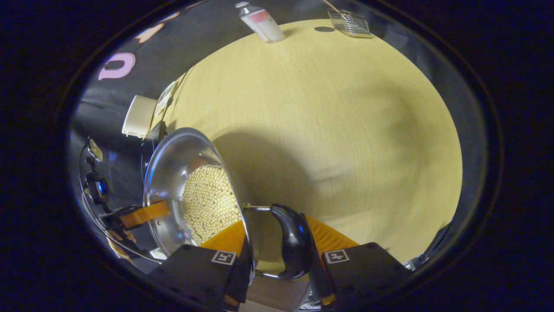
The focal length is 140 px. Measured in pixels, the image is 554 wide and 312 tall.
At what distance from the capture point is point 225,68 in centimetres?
28.6

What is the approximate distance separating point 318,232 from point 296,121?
166mm

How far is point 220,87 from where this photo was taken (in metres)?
0.278

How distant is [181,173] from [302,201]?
0.794ft

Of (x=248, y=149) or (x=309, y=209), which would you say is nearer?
(x=309, y=209)

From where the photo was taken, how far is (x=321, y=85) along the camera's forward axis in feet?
0.618

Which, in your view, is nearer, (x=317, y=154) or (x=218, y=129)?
(x=317, y=154)

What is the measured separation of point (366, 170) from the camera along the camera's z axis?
0.512ft

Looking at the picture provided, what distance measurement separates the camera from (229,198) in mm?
194

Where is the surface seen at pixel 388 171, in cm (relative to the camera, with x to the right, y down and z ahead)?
(14.9, 1.8, 14.3)

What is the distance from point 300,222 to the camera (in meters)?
0.095

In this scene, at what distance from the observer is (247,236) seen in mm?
95

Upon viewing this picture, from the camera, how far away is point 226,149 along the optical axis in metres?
0.242

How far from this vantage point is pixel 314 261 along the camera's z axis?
0.197 ft

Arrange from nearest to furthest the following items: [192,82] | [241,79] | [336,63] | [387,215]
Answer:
[387,215] < [336,63] < [241,79] < [192,82]

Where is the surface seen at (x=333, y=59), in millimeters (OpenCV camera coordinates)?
(105, -213, 181)

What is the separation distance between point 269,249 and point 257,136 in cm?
21.5

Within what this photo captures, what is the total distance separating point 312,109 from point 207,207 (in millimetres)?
252

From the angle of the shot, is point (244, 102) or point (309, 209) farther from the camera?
point (244, 102)

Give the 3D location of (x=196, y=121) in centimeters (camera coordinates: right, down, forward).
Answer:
(-20.6, -11.0, 29.6)

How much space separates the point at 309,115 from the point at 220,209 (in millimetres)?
217

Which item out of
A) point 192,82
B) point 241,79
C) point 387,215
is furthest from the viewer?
point 192,82

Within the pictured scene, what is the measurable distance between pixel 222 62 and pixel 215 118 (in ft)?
0.785
